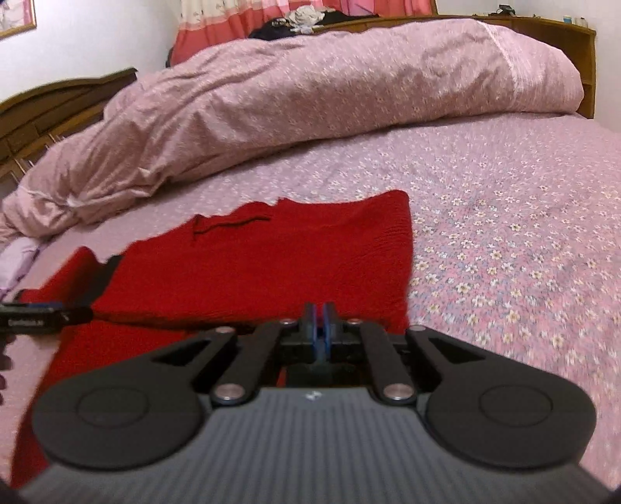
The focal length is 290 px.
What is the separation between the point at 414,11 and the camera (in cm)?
177.7

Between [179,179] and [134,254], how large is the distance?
235 mm

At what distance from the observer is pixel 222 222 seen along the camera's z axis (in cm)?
37.4

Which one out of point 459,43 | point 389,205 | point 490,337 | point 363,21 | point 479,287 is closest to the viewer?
point 490,337

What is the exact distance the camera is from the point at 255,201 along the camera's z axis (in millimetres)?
420

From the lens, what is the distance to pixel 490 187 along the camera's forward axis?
0.303m

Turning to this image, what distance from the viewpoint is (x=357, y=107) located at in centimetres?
47.1

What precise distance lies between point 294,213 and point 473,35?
0.632m

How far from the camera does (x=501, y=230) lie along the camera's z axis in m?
0.245

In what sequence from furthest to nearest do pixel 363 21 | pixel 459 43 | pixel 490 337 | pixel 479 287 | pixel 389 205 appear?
pixel 363 21 > pixel 459 43 > pixel 389 205 > pixel 479 287 > pixel 490 337

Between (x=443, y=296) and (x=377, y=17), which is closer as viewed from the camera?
(x=443, y=296)

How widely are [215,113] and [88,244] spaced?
403mm

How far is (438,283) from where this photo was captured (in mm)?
222

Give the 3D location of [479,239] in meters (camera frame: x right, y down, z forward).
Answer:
(0.161, 0.002, 0.246)

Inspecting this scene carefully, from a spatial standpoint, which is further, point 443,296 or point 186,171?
point 186,171

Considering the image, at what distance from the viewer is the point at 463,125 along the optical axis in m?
0.454

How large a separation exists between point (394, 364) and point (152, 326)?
26.4cm

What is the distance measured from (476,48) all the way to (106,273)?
32.26 inches

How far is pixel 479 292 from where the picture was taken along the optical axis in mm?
201

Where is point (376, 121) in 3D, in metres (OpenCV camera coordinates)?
(0.115, -0.213, 0.487)

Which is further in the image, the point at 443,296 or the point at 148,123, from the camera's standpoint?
the point at 148,123

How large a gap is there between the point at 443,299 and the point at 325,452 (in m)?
0.198

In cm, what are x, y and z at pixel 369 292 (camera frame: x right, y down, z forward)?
(4.1, 4.0, 20.3)
